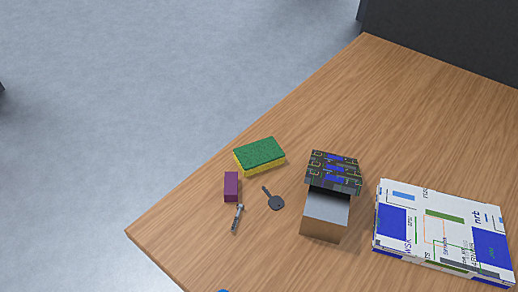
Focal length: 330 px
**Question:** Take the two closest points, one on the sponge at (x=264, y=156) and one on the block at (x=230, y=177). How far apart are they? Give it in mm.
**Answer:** about 12 mm

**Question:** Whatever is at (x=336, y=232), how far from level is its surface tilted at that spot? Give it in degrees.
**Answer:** about 90 degrees

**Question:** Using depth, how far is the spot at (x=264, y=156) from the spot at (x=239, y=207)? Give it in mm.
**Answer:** about 113 mm

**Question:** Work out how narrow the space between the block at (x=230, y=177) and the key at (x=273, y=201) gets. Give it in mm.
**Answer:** about 45 mm

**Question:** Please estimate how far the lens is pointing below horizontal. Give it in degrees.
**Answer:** about 48 degrees

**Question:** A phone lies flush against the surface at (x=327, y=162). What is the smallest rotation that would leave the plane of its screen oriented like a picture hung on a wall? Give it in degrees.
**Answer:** about 56 degrees

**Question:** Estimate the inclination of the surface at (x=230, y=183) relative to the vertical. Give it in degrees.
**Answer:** about 90 degrees

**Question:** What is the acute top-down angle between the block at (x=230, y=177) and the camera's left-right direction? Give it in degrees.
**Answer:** about 88 degrees

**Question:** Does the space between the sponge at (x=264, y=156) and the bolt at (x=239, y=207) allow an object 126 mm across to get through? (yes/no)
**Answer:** no

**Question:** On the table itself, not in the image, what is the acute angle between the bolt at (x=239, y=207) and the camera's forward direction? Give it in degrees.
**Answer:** about 12 degrees

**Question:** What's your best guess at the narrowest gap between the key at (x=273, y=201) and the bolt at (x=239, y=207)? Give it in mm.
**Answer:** about 43 mm

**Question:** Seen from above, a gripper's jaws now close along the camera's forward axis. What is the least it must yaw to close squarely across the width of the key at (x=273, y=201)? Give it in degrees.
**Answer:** about 56 degrees

